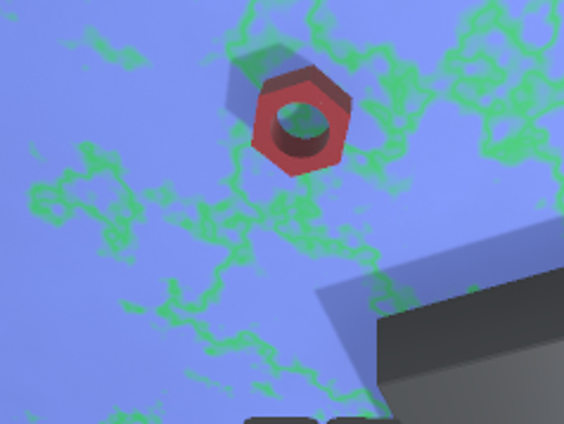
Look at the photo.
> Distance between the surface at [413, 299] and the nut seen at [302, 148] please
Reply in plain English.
distance from the surface at [413, 299] to the nut seen at [302, 148] is roughly 2.7 in
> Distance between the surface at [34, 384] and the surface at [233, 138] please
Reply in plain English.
distance from the surface at [34, 384] to the surface at [233, 138] is roughly 5.4 in
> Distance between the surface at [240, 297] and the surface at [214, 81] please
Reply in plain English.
distance from the surface at [240, 297] to the surface at [214, 81] is roughly 3.1 in
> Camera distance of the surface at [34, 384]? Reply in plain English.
Looking through the camera, the surface at [34, 384] is about 10.9 in away.
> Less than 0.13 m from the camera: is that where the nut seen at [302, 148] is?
No.
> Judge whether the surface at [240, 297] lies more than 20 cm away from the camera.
Yes.
